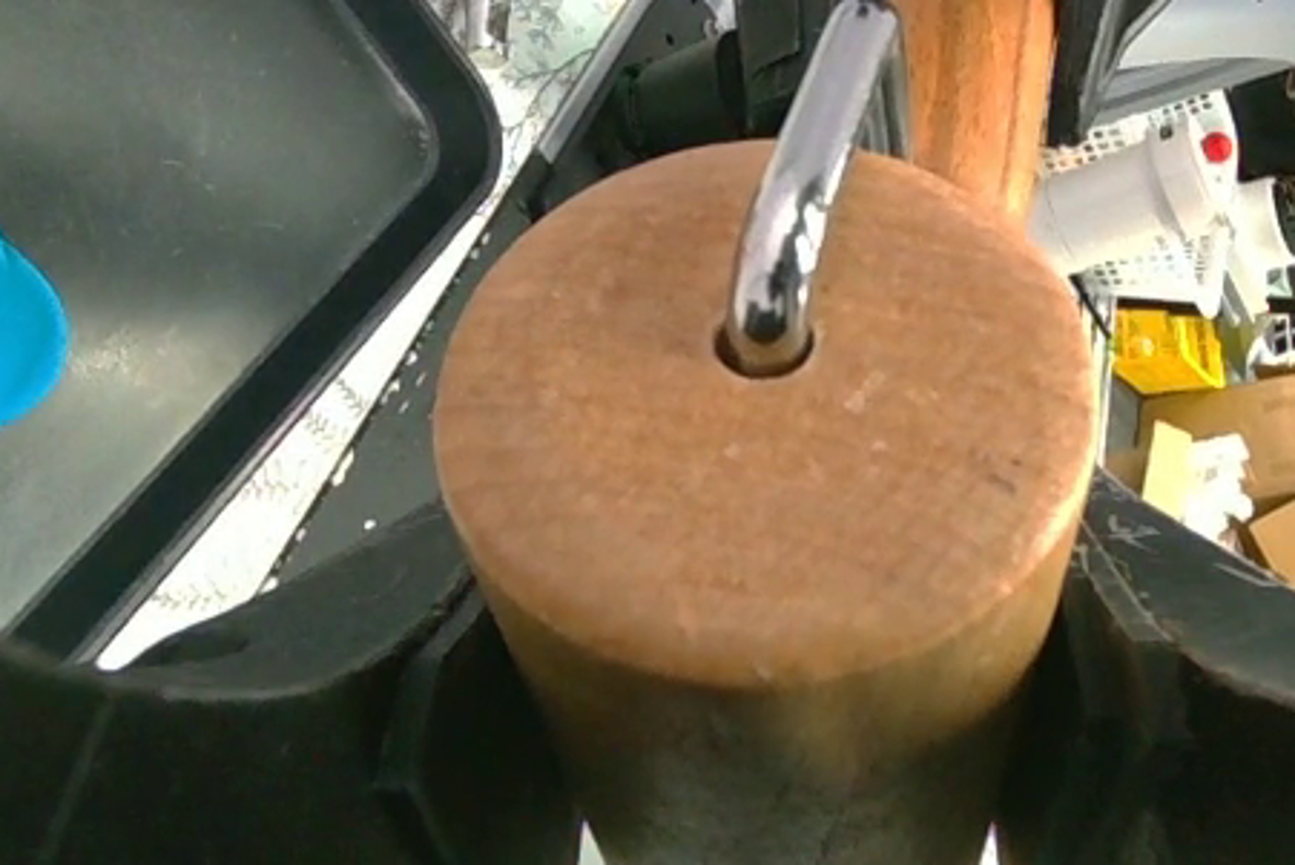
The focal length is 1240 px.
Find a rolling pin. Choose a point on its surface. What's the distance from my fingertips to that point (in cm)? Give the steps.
Where the fingertips would meet: pixel (806, 416), depth ≈ 14.9 cm
Rolling pin: pixel (762, 507), depth ≈ 6.8 cm
Ahead = object depth - fingertip depth = 6.8 - 14.9 = -8.1 cm
Right of the fingertips ≈ -0.1 cm
Down from the fingertips ≈ -0.5 cm
Straight-line distance = √(ahead² + right² + down²) = √((-8.1)² + (-0.1)² + (-0.5)²) = 8.1 cm
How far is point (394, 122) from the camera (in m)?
0.484
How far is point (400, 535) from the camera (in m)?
0.095
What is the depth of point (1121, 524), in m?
0.097
